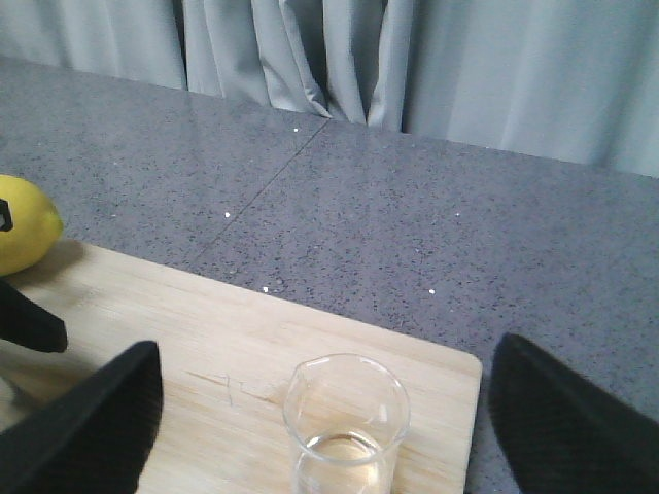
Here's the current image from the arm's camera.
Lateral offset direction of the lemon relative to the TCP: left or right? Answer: Left.
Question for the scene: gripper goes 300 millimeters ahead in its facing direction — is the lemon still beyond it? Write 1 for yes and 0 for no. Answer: 0
